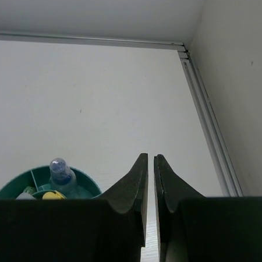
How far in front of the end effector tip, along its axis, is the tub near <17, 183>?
2.6 in
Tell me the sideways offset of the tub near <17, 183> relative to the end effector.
Left 7.4 in
